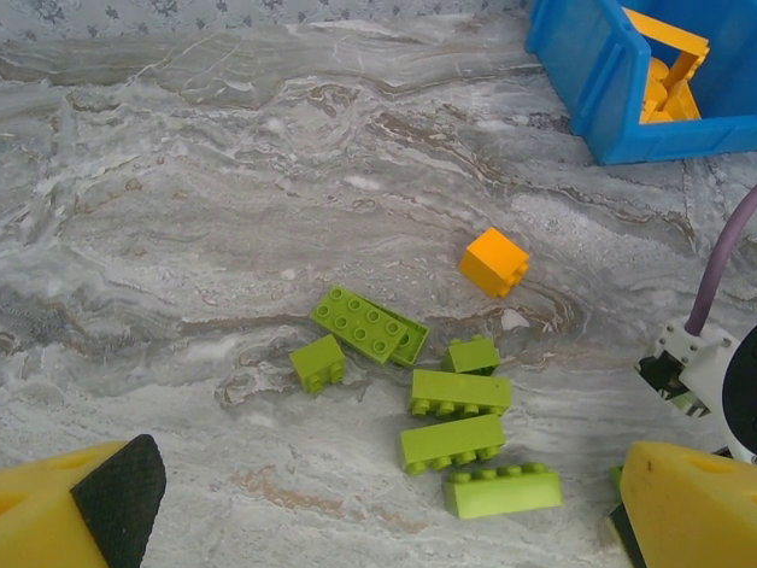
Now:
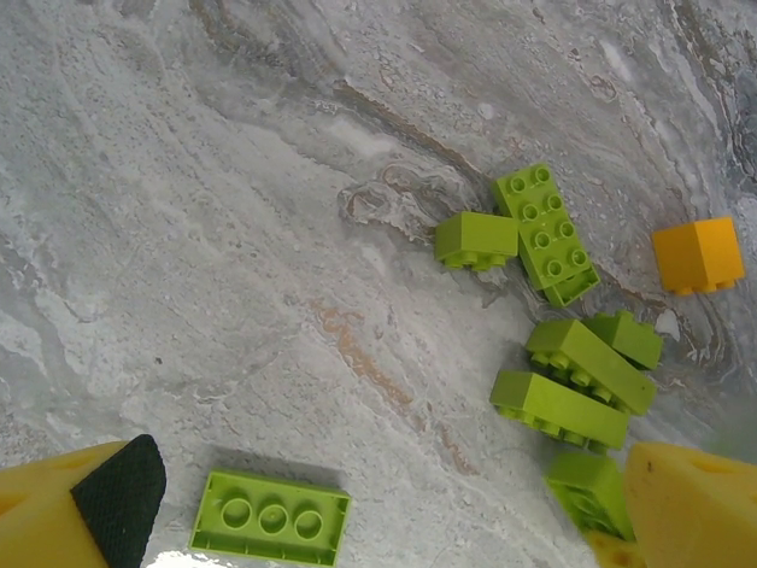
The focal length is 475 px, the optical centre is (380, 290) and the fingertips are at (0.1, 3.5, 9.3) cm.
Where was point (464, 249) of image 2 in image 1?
[305, 377]
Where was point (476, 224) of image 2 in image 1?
[304, 355]
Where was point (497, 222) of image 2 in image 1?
[317, 345]
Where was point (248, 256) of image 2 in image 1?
[172, 475]
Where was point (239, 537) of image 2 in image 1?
out of view
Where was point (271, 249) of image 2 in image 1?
[185, 460]
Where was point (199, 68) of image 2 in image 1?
[85, 377]
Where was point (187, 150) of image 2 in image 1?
[99, 433]
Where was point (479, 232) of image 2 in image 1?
[309, 359]
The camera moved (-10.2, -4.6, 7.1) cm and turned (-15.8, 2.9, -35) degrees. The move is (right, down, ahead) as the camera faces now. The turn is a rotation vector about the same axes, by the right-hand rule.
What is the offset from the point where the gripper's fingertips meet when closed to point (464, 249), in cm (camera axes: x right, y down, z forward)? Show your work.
Same point in image 1: (305, 377)
Lens distortion: small
With the camera's turn undone = (305, 377) rotated by (15.8, -2.9, 35) degrees = (284, 186)
Disparity in x = 284 − 464 = -180 px
Pixels from centre = 284 − 380 = -96 px
Depth = (focal length × move right − pixels from centre × move ahead) ÷ disparity = (475 × (-10.2) − (-96) × 7.1) ÷ (-180) = (-4845 − (-681.6)) ÷ (-180) = -4163.4 ÷ (-180) = 23.1 cm
Right of the camera = (x − centre x) × depth ÷ focal length = (464 − 380) × 23.1 ÷ 475 = 4.1 cm
Down from the camera = (y − centre y) × depth ÷ focal length = (249 − 290) × 23.1 ÷ 475 = -2.0 cm
From the fingertips = (right, down, depth) − fingertips = (4.1, -2.0, 23.1) − (0.1, 3.5, 9.3) = (4.0, -5.5, 13.8) cm
Between the fingers? no
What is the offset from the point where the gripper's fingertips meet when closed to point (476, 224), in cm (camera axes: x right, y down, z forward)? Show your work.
Same point in image 1: (304, 355)
Lens distortion: small
With the camera's turn undone = (304, 355) rotated by (15.8, -2.9, 35) degrees = (295, 167)
Disparity in x = 295 − 476 = -181 px
Pixels from centre = 295 − 380 = -85 px
Depth = (focal length × move right − pixels from centre × move ahead) ÷ disparity = (475 × (-10.2) − (-85) × 7.1) ÷ (-181) = (-4845 − (-603.5)) ÷ (-181) = -4241.5 ÷ (-181) = 23.4 cm
Right of the camera = (x − centre x) × depth ÷ focal length = (476 − 380) × 23.4 ÷ 475 = 4.7 cm
Down from the camera = (y − centre y) × depth ÷ focal length = (224 − 290) × 23.4 ÷ 475 = -3.3 cm
From the fingertips = (right, down, depth) − fingertips = (4.7, -3.3, 23.4) − (0.1, 3.5, 9.3) = (4.6, -6.8, 14.1) cm
Between the fingers? no
